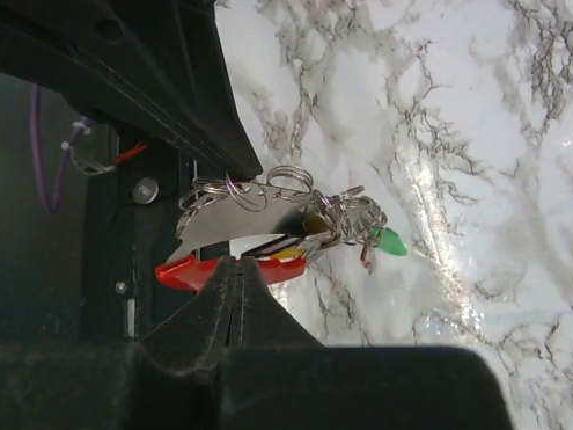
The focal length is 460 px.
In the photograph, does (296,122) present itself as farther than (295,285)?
Yes

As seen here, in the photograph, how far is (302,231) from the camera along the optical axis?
23.0cm

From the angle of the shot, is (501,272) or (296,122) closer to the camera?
(501,272)

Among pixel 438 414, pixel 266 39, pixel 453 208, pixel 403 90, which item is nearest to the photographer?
pixel 438 414

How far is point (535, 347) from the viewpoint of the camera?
33.6cm

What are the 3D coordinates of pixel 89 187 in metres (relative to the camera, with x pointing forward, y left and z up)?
(0.494, 0.220, 0.031)

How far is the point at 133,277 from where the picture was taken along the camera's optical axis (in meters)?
0.439

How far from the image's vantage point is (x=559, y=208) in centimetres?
36.4

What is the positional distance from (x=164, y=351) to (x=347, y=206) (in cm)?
17.7

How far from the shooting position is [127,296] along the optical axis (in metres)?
0.434

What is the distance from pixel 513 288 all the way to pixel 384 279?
0.094 m

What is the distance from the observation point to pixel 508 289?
35.4cm

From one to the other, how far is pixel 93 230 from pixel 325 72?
0.968ft

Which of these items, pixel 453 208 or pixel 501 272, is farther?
pixel 453 208

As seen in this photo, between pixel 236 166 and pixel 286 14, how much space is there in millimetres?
383

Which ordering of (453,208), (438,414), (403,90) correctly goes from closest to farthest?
(438,414), (453,208), (403,90)

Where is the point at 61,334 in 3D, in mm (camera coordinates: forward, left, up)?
(438, 223, -119)

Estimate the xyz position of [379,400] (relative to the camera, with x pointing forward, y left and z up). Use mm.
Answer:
(32, -6, -13)

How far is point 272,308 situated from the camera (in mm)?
98

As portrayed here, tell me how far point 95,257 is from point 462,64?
0.407 meters

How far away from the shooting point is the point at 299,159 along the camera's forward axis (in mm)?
440

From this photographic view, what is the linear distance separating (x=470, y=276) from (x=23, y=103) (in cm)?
56.8

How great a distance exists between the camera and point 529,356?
0.335 meters
